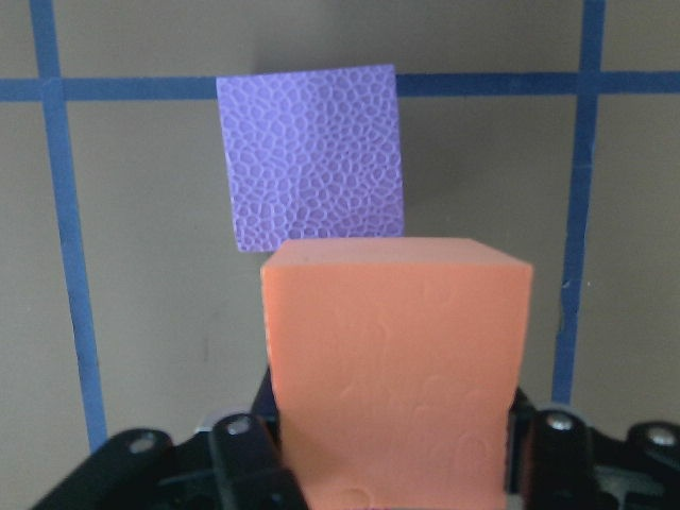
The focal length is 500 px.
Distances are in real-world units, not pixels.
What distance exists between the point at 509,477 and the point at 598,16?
0.21m

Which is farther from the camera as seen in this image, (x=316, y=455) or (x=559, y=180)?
(x=559, y=180)

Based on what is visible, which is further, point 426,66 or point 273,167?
point 426,66

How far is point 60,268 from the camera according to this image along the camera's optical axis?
23.4 cm

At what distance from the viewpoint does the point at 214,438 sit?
10.3 cm

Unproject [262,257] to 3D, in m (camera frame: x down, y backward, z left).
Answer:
(0.002, -0.236, 0.041)

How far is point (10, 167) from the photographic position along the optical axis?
222 mm

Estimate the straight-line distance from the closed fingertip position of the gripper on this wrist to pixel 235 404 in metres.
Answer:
0.12

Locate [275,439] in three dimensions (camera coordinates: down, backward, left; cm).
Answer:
(3.9, -10.3, 1.5)

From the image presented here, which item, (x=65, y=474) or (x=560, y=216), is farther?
(x=65, y=474)

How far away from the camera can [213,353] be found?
24.6cm

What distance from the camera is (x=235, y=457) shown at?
0.318 feet

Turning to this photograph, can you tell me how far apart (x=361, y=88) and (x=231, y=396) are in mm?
168

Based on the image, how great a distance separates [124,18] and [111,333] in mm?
144

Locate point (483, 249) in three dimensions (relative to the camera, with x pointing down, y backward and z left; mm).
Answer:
(-1, -146, -40)

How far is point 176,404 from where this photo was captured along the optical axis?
252 mm

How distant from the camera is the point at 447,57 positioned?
21.8cm

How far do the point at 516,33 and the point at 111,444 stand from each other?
8.50 inches

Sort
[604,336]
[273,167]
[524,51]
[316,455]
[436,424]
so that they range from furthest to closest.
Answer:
1. [604,336]
2. [524,51]
3. [273,167]
4. [436,424]
5. [316,455]

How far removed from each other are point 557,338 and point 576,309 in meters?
0.02

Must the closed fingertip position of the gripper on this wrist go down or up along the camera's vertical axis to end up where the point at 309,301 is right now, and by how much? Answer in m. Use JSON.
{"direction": "up", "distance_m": 0.027}

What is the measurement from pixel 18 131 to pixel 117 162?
0.04 metres

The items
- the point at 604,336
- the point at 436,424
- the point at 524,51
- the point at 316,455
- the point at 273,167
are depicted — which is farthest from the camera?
the point at 604,336

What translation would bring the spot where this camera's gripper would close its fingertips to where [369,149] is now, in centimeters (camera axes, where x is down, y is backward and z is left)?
(-7.3, -0.6, 0.5)

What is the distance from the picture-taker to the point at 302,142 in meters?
0.16

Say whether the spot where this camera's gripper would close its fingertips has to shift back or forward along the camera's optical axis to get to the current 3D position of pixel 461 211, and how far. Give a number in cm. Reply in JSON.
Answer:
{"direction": "forward", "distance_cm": 7.5}

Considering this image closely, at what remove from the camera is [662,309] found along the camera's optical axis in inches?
9.80
